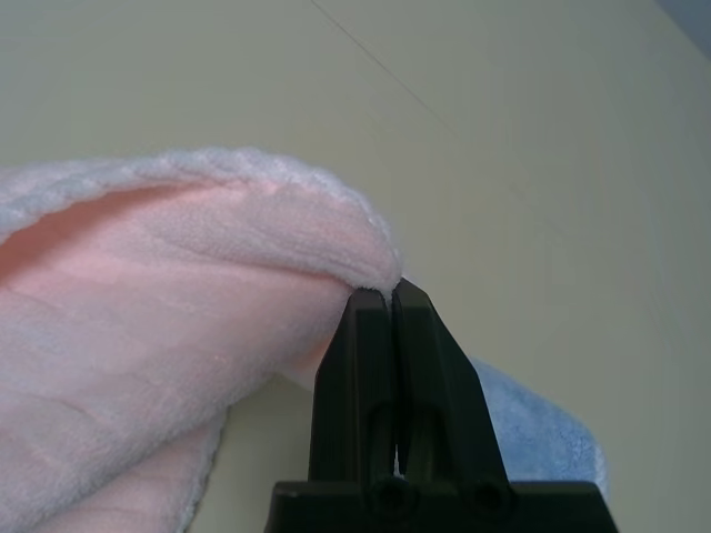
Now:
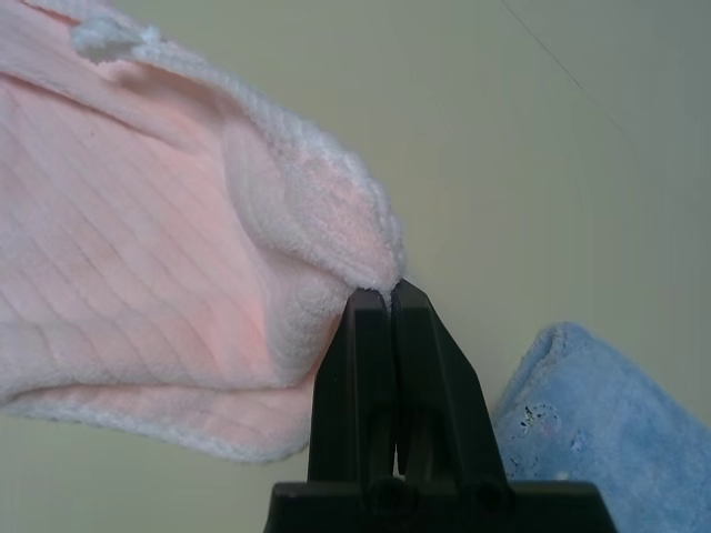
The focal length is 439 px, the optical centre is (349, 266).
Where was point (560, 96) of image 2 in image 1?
[381, 96]
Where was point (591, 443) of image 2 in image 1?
hidden
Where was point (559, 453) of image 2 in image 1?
hidden
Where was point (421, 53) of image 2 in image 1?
[217, 66]
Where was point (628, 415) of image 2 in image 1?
[519, 439]
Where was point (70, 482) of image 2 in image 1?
out of view
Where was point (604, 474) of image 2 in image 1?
hidden
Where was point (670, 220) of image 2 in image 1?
[504, 210]
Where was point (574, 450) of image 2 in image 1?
hidden
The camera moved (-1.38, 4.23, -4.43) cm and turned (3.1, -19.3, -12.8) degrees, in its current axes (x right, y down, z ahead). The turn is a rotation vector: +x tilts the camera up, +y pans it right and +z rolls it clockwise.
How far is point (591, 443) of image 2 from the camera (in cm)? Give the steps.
Match in image 1: hidden, so can't triangulate
Estimated depth ~ 19.8 cm
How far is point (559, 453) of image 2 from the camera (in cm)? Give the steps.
Match in image 1: hidden, so can't triangulate
Estimated depth ~ 19.1 cm
